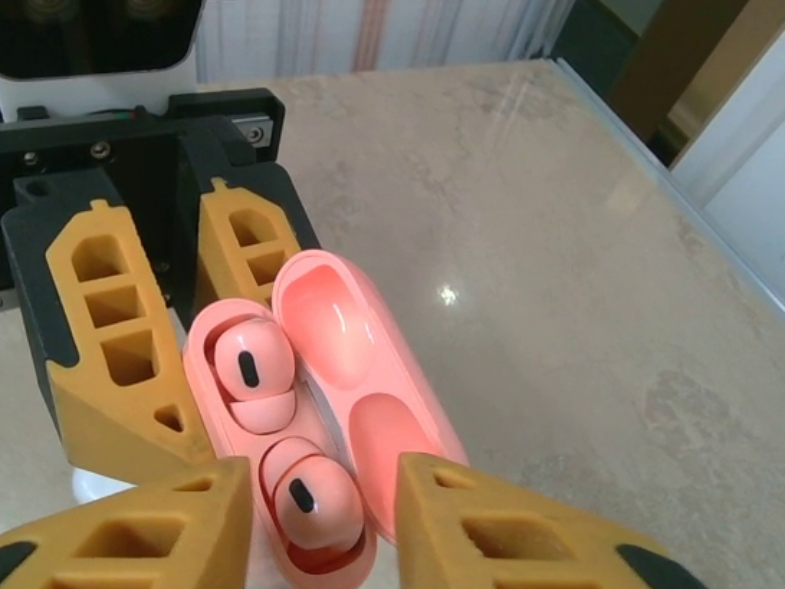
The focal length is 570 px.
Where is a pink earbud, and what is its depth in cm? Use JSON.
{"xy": [317, 496], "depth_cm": 9.7}
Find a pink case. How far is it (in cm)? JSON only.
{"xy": [368, 408], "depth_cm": 10.5}
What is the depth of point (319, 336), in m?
0.113
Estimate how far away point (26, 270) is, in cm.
11.6
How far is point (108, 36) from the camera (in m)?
0.122
